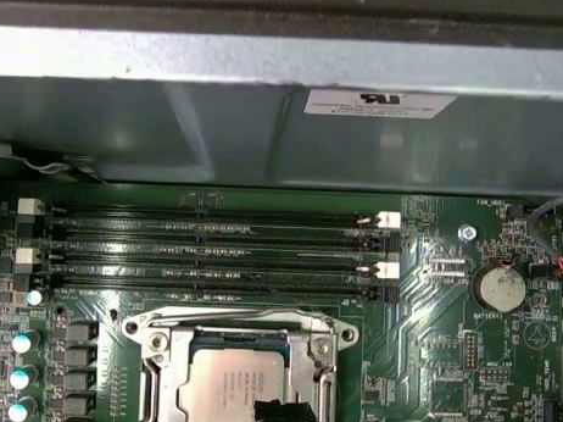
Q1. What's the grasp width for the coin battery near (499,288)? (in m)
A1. 0.023

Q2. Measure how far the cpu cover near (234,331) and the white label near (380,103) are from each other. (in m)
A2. 0.126

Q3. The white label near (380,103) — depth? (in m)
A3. 0.104

